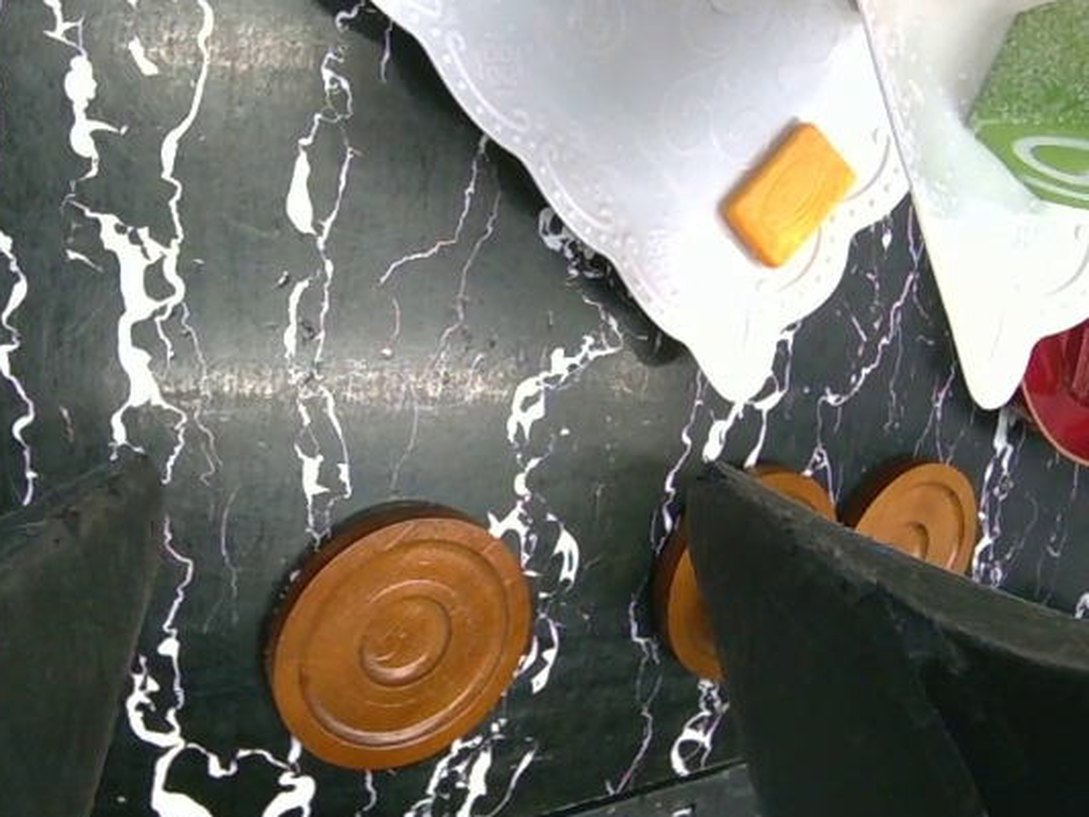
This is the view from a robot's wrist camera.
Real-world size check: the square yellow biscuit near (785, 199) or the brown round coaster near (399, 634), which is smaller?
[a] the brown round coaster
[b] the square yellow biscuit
[b] the square yellow biscuit
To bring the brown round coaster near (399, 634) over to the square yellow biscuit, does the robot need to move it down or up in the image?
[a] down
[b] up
[b] up
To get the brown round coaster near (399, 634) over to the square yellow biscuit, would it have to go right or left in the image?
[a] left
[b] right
[b] right
